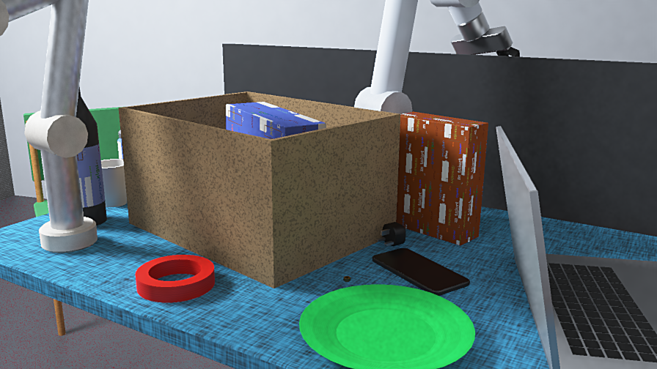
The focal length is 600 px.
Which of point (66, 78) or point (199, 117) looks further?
point (199, 117)

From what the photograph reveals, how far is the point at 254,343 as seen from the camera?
727mm

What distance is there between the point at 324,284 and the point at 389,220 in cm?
22.7

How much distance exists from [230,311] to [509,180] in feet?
1.393

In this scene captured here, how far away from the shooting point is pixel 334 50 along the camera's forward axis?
54.69 inches

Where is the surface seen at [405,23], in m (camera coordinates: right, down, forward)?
(0.147, -0.309, 1.139)

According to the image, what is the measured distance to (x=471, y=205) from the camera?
3.367 feet

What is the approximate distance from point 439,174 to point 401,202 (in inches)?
4.13

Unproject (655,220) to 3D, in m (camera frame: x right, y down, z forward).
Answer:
(0.618, 0.067, 1.127)

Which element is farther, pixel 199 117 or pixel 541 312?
pixel 199 117

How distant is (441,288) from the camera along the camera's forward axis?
0.853 m

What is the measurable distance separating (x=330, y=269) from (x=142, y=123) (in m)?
0.407

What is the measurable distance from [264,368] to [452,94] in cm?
78.0

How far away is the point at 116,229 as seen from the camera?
109.3cm

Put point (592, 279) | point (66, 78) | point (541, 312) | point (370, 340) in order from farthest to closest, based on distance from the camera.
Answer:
point (66, 78)
point (592, 279)
point (370, 340)
point (541, 312)

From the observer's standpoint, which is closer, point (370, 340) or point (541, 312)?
point (541, 312)

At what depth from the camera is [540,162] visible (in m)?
1.210

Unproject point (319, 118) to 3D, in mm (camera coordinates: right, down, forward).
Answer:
(-18, -127, 1139)

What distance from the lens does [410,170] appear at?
3.517ft

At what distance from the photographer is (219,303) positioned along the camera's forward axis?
823 mm

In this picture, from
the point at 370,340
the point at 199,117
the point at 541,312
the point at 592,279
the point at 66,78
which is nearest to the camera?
the point at 541,312

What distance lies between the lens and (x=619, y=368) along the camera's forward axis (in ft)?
2.164

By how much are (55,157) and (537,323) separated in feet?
2.505
